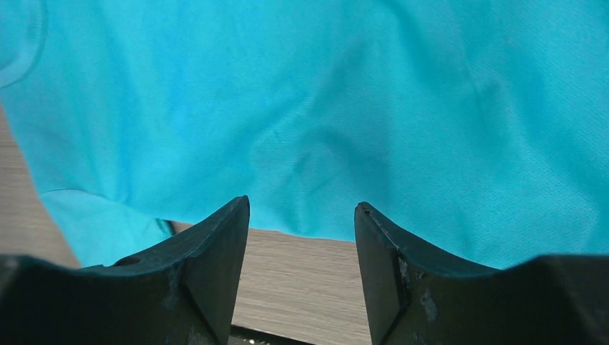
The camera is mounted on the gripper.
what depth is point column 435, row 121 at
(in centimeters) ~18.7 centimeters
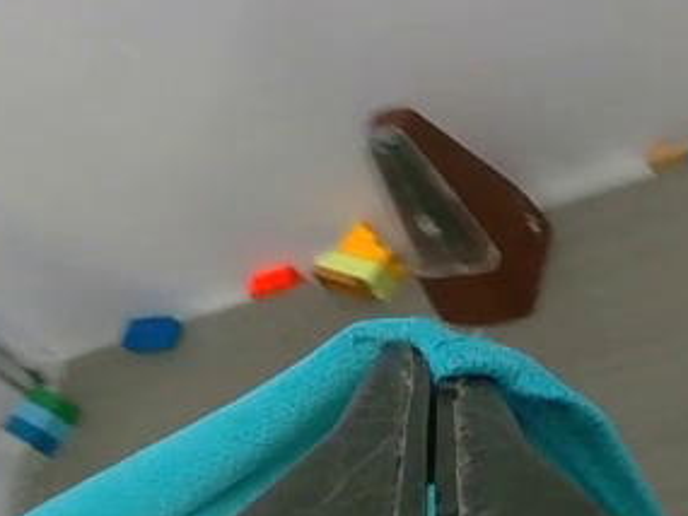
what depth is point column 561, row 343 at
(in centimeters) ~82.9 centimeters
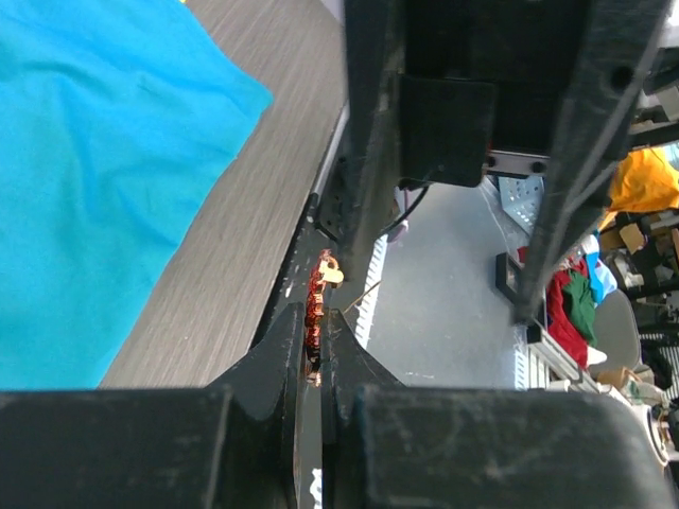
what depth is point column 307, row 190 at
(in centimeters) ~52.8 centimeters
